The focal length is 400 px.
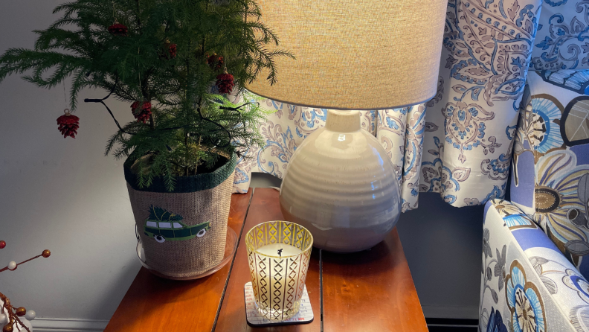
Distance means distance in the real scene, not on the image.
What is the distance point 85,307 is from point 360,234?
1008 millimetres

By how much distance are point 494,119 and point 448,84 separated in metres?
0.15

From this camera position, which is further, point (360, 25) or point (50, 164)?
point (50, 164)

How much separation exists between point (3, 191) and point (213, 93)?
2.48 ft

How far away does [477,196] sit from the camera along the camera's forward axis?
3.57ft

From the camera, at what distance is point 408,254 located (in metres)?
1.39

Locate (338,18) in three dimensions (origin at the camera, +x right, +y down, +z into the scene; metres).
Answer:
(0.07, -0.22, 0.61)

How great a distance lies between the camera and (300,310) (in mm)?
715

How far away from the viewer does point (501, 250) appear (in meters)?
0.90

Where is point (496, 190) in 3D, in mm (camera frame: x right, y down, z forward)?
(542, 67, 1082)

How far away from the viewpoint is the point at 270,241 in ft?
2.45

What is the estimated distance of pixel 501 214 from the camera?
923 millimetres

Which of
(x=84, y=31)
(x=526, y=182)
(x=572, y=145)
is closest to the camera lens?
(x=84, y=31)

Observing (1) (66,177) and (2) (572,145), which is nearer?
(2) (572,145)

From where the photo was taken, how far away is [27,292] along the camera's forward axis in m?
1.25

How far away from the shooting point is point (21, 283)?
1236 millimetres

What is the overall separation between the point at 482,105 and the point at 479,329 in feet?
1.95

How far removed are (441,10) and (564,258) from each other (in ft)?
1.73

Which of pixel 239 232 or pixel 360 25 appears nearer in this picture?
pixel 360 25

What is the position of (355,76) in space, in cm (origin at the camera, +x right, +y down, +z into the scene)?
(10, -14, 64)

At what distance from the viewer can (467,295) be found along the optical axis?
1.41 meters

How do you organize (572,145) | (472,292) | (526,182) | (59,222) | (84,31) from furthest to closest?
(472,292) → (59,222) → (526,182) → (572,145) → (84,31)

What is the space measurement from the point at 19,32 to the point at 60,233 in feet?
1.85
